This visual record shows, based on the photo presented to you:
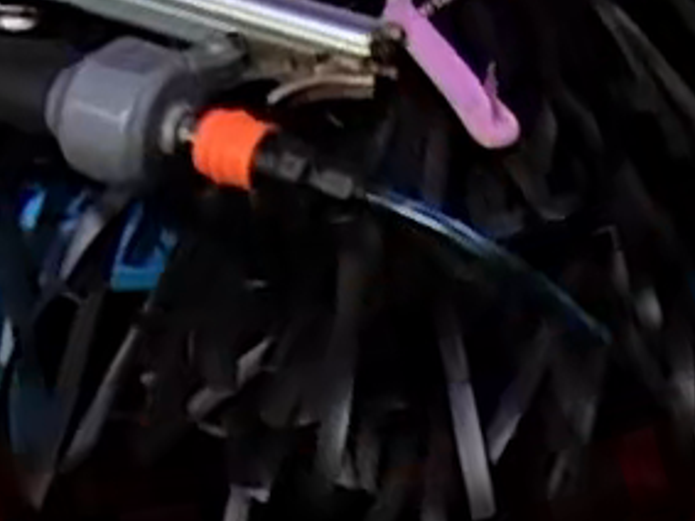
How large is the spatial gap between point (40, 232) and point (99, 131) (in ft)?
0.147

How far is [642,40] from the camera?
2.262ft

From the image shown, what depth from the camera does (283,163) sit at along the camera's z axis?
572 millimetres

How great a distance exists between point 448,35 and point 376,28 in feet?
0.109

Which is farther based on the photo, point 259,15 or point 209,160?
point 259,15

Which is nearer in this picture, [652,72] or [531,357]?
[531,357]

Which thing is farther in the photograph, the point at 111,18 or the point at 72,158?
the point at 111,18

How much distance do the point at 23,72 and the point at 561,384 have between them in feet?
0.790

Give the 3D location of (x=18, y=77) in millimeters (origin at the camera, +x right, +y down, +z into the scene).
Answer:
(-129, -72, 621)

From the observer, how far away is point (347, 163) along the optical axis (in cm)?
57.6

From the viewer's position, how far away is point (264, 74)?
64.9 cm

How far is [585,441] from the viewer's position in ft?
1.876

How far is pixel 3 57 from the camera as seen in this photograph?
63.2cm

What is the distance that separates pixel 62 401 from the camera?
0.583 metres

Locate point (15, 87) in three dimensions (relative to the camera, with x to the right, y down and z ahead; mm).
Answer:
(-130, -68, 619)

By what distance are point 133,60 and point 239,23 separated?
8.4 centimetres

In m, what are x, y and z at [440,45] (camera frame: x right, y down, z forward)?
(0.038, -0.088, 0.659)

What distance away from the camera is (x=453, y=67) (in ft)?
2.099

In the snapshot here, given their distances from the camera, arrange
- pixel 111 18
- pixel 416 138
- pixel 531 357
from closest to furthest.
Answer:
pixel 531 357
pixel 416 138
pixel 111 18

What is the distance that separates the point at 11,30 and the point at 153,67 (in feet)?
0.354

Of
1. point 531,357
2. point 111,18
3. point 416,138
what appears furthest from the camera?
point 111,18

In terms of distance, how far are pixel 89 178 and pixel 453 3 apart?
183mm

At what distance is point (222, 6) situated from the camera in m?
0.671
